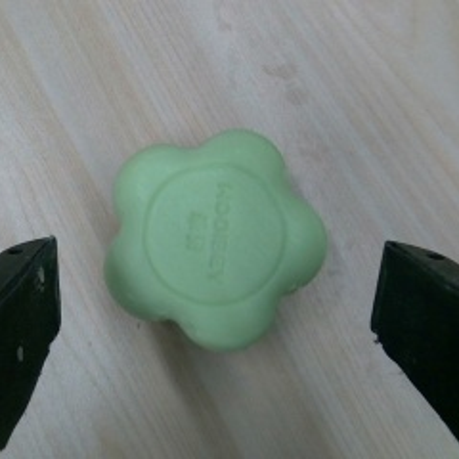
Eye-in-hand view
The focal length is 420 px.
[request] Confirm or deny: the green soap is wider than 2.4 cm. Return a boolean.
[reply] True
